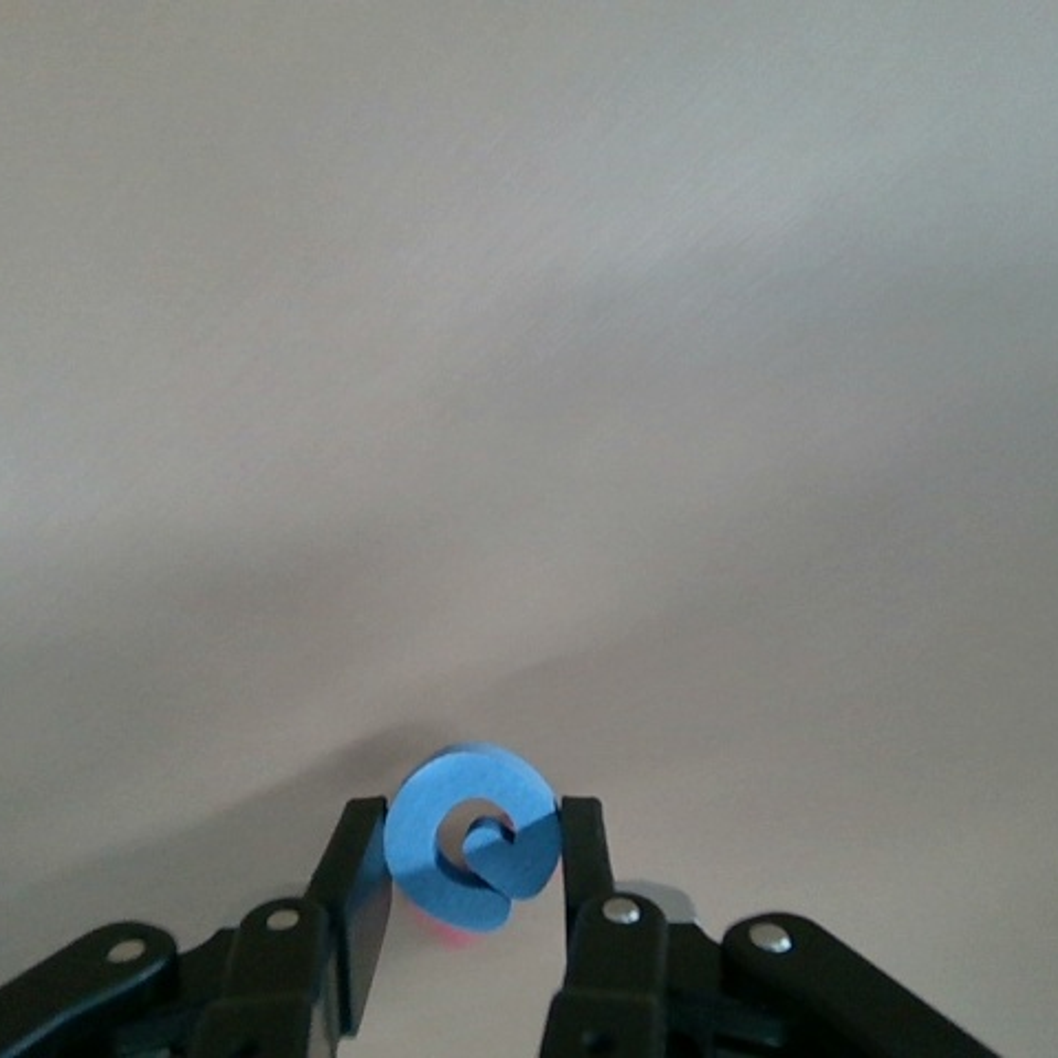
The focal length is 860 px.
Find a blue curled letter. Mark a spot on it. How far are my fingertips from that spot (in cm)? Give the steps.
Where the fingertips would meet: at (471, 843), depth ≈ 16.4 cm
Blue curled letter: at (510, 860), depth ≈ 14.7 cm
Ahead = object depth - fingertip depth = 14.7 - 16.4 = -1.7 cm
Right of the fingertips ≈ 0.8 cm
Down from the fingertips ≈ -0.3 cm
Distance = √(ahead² + right² + down²) = √((-1.7)² + 0.8² + (-0.3)²) = 1.9 cm
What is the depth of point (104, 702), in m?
0.183
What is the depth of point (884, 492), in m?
0.209
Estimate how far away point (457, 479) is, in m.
0.191
